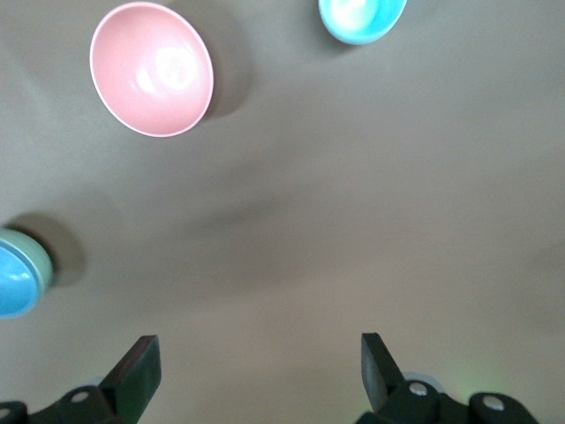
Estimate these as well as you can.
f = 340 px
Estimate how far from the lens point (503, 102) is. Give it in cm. 40.0cm
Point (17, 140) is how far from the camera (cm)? 47.4cm
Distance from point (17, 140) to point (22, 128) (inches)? 0.9in
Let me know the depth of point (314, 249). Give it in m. 0.506m
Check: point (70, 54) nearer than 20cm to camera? no
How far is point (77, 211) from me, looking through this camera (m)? 0.514m
